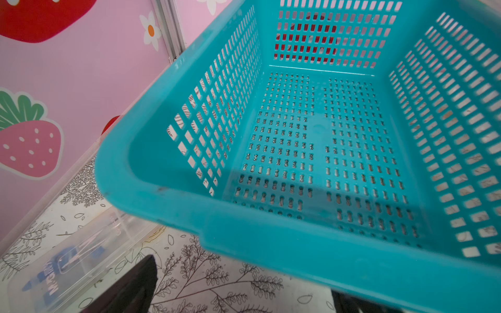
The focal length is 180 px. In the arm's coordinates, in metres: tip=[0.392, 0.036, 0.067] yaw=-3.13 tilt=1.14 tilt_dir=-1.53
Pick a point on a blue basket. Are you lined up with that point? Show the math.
Blue basket: pixel (310, 144)
Where the gripper would land if lowered straight down: (245, 281)
Offset right in the picture: about 0.083 m
Offset up in the picture: about 0.133 m
Picture right, in the arm's axes = (cos(yaw), sin(yaw)) = (cos(-3.13), sin(-3.13)) = (-1.000, -0.012)
Picture up, in the arm's axes = (-sin(yaw), cos(yaw)) = (0.012, -1.000)
Move = offset right * picture right + offset up * picture up = 0.083 * (-1.000, -0.012) + 0.133 * (0.012, -1.000) = (-0.081, -0.134) m
Target = tip + move = (0.392, 0.036) + (-0.081, -0.134) = (0.311, -0.098) m
Length of the move = sqrt((-0.081)^2 + (-0.134)^2) = 0.157 m
Lined up (within 0.02 m)? 0.157 >= 0.02, so no
